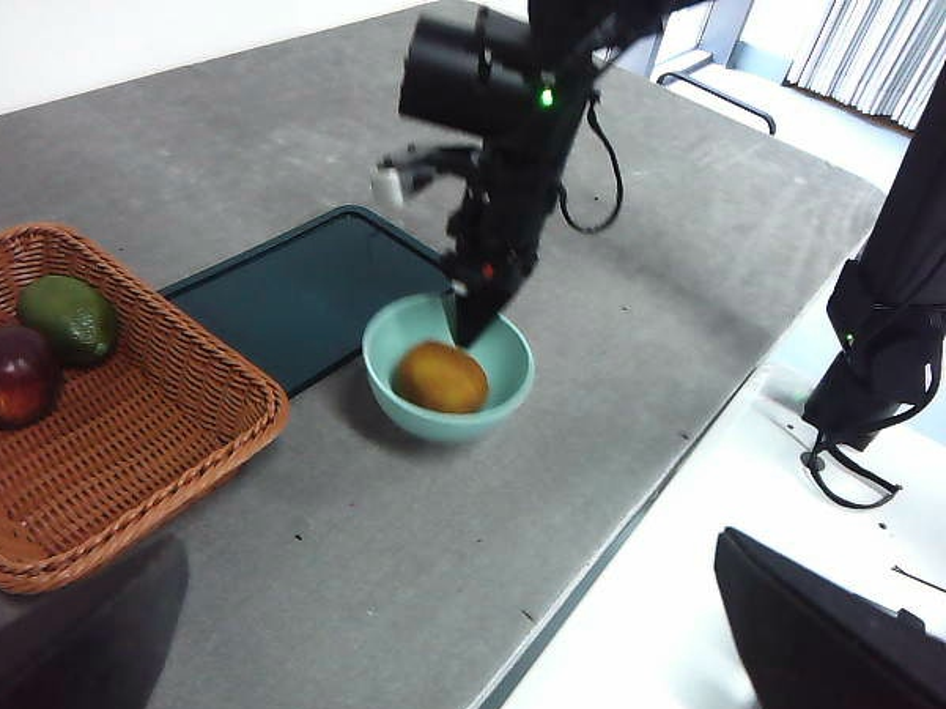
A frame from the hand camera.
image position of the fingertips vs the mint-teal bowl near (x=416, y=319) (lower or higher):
lower
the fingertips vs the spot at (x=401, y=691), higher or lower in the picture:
higher
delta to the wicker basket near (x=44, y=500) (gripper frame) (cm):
left 26.2, then down 16.2, then forward 29.8
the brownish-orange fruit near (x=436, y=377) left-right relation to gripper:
left
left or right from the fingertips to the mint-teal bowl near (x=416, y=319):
left
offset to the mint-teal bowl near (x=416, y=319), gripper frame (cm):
left 3.1, then down 8.2, then forward 43.9
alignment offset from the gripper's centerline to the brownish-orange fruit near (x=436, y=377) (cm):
left 1.4, then down 11.1
